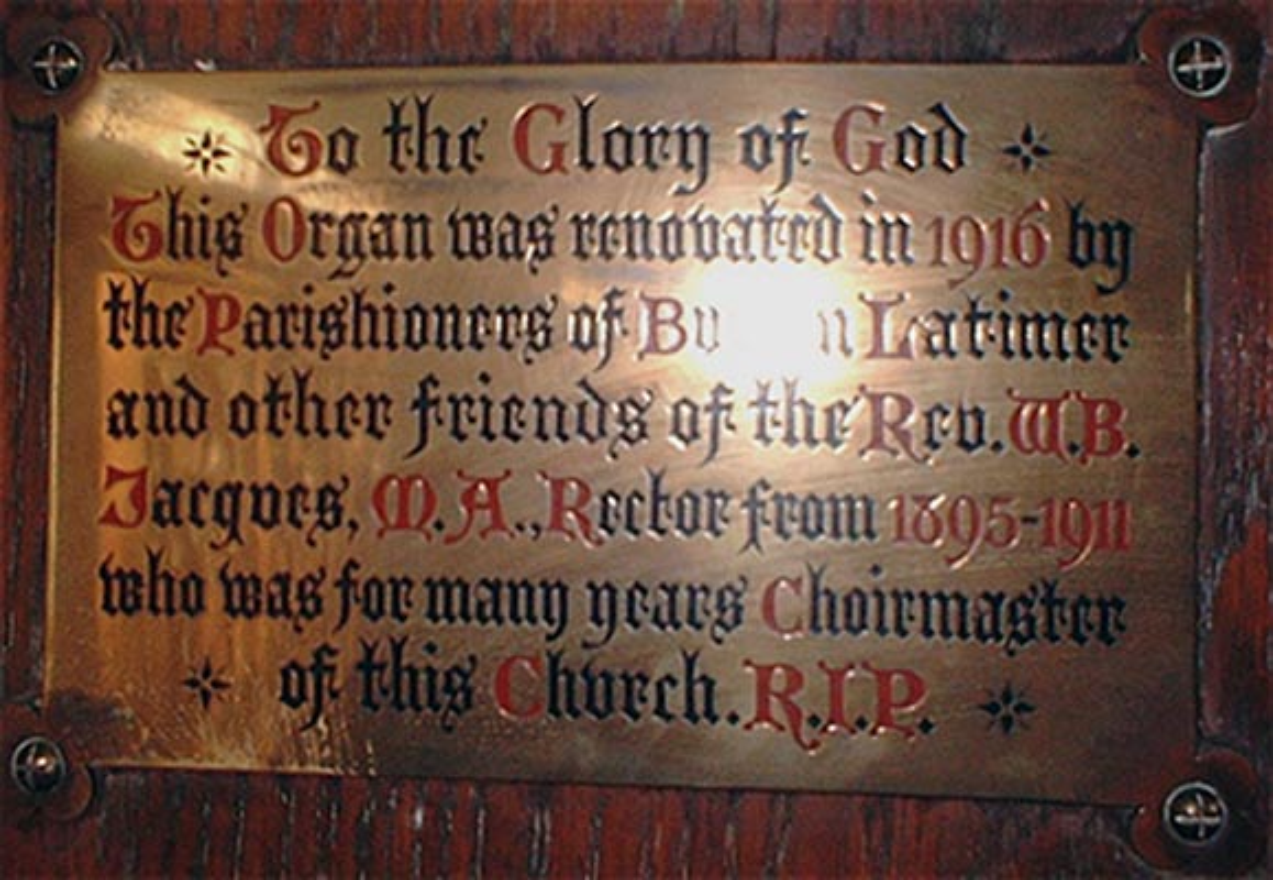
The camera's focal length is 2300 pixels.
Give the depth of the engraved brass plate seen at (627, 427) relative to the camera.
0.497 meters
Distance of the spot at (541, 531) from the lens?
0.497 meters
Any idea how far the engraved brass plate seen at (627, 427) is from the spot at (471, 333)?
0.040 meters
